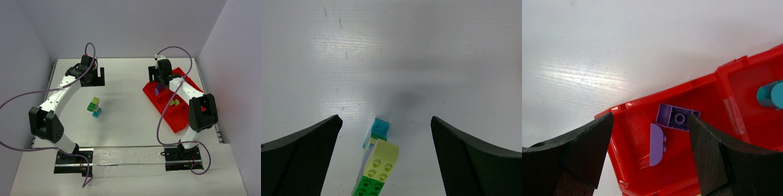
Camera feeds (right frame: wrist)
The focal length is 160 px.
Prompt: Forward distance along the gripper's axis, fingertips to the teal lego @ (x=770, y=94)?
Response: About 6.9 centimetres

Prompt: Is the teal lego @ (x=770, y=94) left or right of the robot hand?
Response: Right

